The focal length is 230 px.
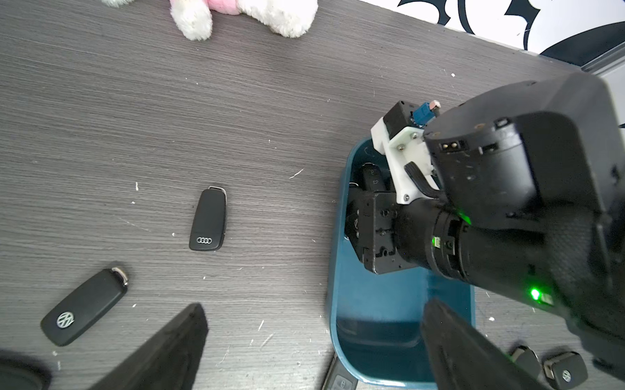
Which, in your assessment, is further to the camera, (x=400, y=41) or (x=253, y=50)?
(x=400, y=41)

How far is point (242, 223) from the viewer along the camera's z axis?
0.946 ft

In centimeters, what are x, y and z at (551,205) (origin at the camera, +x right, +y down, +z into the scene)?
(10.6, 0.4, 10.5)

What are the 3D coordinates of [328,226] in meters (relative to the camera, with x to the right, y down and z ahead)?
(0.022, 0.038, 0.314)

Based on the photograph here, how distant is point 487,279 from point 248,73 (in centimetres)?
35.1

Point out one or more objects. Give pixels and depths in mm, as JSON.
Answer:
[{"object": "storage box", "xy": [369, 326], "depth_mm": 294}]

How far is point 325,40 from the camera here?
1.273 ft

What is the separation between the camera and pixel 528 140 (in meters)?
0.099

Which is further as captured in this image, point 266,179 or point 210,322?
point 266,179

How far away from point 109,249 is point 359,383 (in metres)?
0.314

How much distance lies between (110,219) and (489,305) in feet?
1.656

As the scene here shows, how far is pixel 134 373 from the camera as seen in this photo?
0.209 feet

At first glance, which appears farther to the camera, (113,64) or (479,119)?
(113,64)

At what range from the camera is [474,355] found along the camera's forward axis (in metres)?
0.068

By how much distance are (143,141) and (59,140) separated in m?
0.083

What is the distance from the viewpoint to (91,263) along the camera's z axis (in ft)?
0.801

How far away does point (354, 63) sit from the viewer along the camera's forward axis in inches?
15.47

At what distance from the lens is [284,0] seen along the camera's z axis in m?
0.272
